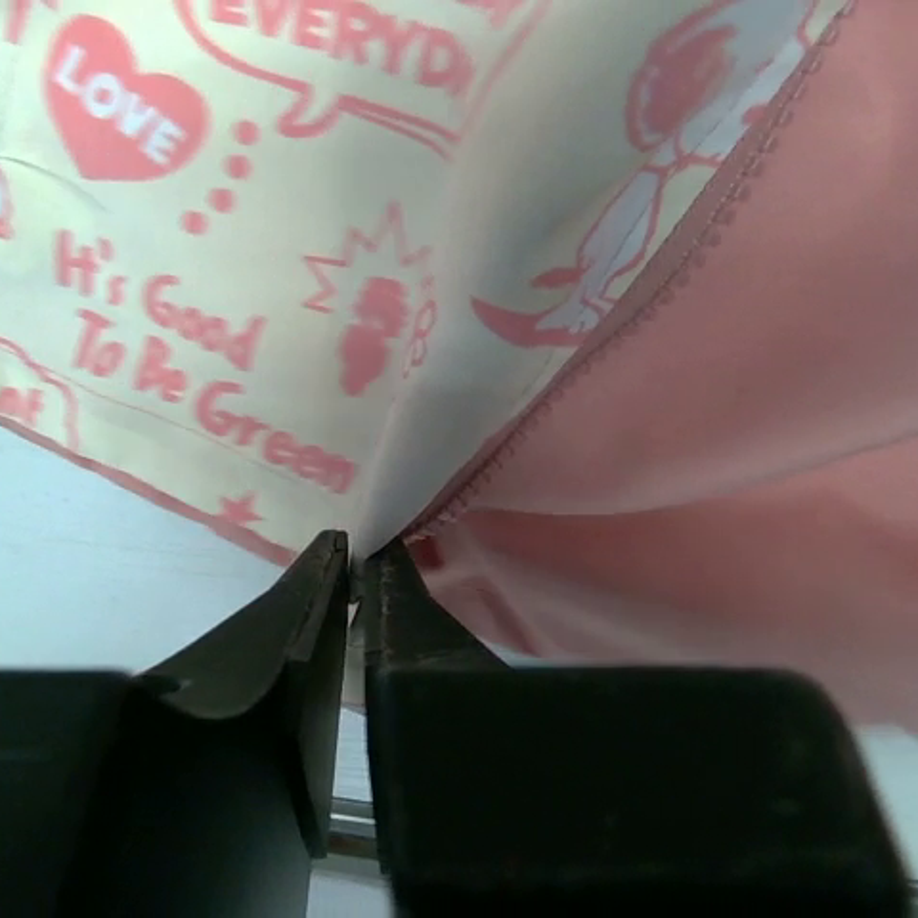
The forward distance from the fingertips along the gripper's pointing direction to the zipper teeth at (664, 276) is 34 millimeters.
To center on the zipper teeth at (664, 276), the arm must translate right.
